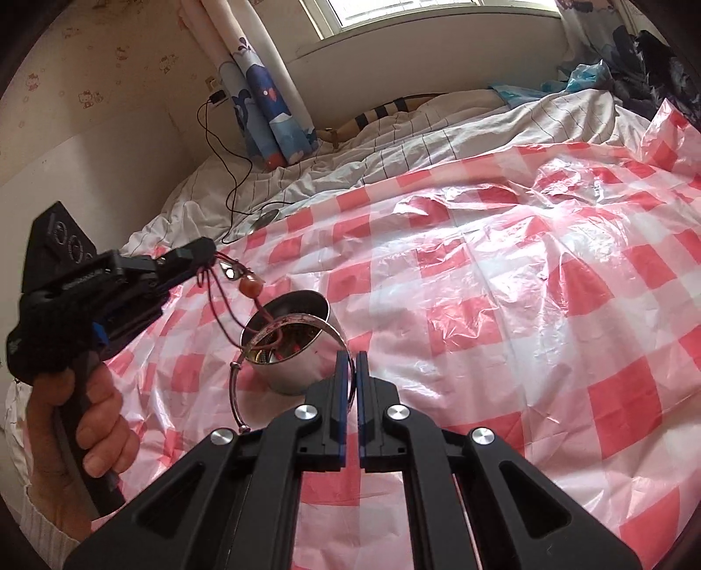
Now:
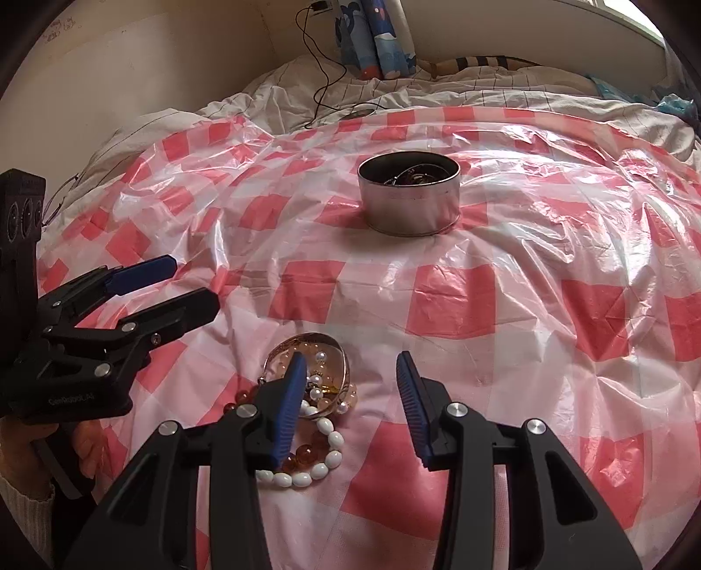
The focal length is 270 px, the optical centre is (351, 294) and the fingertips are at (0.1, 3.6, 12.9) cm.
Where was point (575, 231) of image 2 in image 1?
[460, 356]
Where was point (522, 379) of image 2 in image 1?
[382, 547]
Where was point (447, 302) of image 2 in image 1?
[325, 474]
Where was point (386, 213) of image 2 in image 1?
[273, 381]
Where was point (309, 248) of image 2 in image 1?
[222, 419]
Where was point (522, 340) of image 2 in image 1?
[379, 513]
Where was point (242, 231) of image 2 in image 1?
[175, 394]
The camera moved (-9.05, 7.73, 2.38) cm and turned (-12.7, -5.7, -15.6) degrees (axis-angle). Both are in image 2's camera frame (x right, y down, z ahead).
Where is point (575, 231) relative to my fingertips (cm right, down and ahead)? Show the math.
In image 1: (460, 356)
Lens distortion: too large to triangulate
Estimated depth ≈ 15.7 cm
Right of the camera ≈ 18.0 cm
Down from the camera ≈ -5.1 cm
From the fingertips = (right, down, depth) − fingertips = (18.0, -5.1, 15.7) − (0.1, 3.6, 12.9) = (17.9, -8.7, 2.8) cm
Would the fingertips close on that exact spot? no
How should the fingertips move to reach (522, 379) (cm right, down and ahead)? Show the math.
In image 1: (382, 547)
Lens distortion: too large to triangulate
Estimated depth ≈ 10.9 cm
Right of the camera ≈ 8.4 cm
Down from the camera ≈ 4.2 cm
From the fingertips = (right, down, depth) − fingertips = (8.4, 4.2, 10.9) − (0.1, 3.6, 12.9) = (8.3, 0.6, -2.0) cm
Would the fingertips close on that exact spot? no
